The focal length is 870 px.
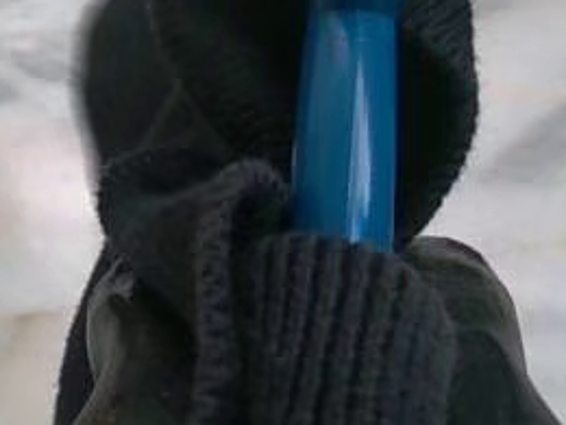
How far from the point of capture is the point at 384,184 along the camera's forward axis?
0.076m

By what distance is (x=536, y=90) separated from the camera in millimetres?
1016

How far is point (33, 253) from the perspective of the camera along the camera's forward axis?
2.846 feet

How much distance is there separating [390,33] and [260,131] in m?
0.017

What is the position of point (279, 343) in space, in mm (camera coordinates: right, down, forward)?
(0, 9, 59)

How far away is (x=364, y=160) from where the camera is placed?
0.076m

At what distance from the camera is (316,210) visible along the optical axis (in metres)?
0.075

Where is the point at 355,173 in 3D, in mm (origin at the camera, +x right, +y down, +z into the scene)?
(6, -3, 75)

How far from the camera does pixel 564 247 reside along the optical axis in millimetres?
923

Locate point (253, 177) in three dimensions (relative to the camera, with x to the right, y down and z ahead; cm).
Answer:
(-0.3, -0.3, 7.3)

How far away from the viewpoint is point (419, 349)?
0.060 meters

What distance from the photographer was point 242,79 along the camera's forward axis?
0.089 metres

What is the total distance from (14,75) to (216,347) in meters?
0.965

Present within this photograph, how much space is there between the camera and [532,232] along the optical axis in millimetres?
928
